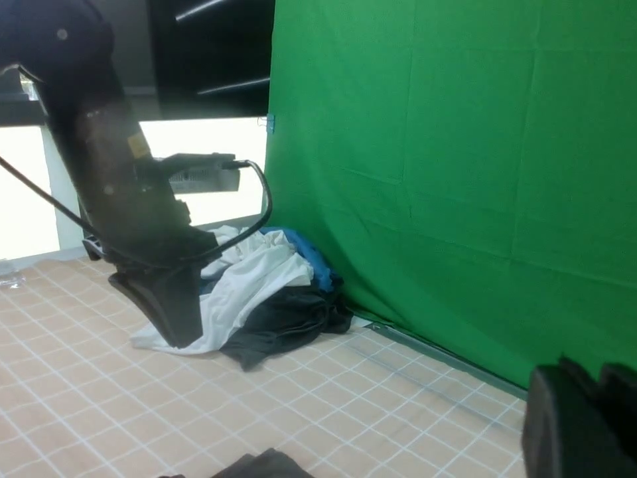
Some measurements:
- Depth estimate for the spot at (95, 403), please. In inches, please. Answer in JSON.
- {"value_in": 23.4}
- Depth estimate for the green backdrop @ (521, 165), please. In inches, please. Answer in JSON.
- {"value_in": 23.8}
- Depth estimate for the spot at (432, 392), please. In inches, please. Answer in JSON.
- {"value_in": 24.7}
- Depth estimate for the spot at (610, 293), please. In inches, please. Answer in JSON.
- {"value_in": 22.4}
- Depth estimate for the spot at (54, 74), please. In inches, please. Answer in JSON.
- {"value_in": 13.9}
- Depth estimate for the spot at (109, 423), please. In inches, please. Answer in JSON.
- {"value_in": 22.3}
